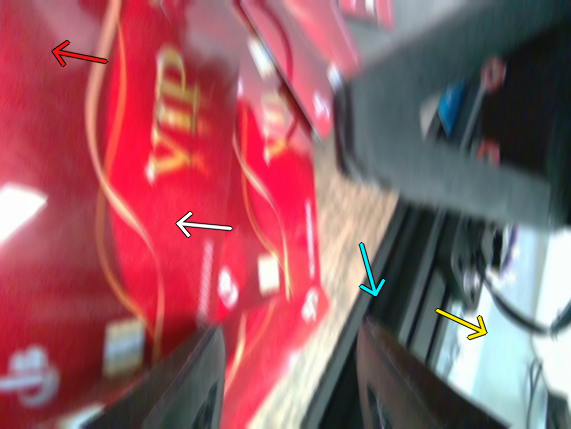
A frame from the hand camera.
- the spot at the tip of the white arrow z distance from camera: 90 mm.
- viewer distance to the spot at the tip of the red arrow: 69 mm.
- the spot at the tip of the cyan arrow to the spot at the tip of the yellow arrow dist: 165 mm.
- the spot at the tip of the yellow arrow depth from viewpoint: 290 mm.
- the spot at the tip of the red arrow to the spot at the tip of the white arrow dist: 45 mm.
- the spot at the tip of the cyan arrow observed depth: 188 mm.
